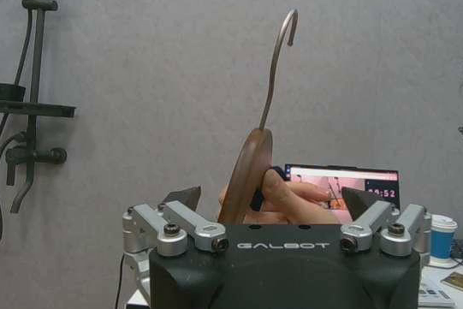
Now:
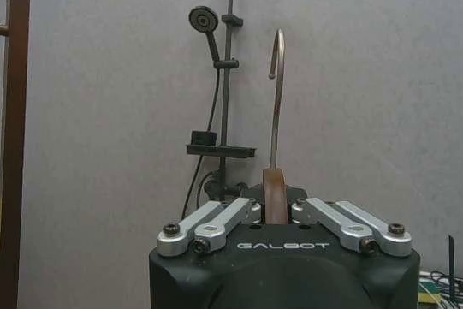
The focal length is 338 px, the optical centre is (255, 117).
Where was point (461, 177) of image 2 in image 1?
[285, 138]
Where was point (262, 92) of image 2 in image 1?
[87, 43]
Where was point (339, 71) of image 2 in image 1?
[174, 25]
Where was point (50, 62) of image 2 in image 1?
out of view
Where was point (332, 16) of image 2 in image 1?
out of view
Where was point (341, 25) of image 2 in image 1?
out of view
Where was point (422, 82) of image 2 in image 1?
[255, 43]
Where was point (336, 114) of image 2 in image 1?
[170, 71]
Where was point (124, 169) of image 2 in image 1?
out of view
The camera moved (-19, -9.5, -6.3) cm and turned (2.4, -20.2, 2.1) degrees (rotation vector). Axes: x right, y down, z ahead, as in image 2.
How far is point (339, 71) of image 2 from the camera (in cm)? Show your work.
Match in image 1: (174, 25)
Lens distortion: small
Without the rotation = (174, 25) rotated by (-2.4, 20.2, -2.1) degrees = (292, 43)
Shift in x = 292 - 339 = -47 px
Pixels from centre = 292 - 255 = 37 px
Depth = (focal length * move right - pixels from centre * move ahead) / shift = (338 * (-19) - 37 * (-6.3)) / (-47) = (-6422 - (-233.1)) / (-47) = -6188.9 / (-47) = 131.7 cm
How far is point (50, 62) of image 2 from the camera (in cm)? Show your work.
Match in image 1: out of view, so can't triangulate
Depth by eye ~ 194.3 cm
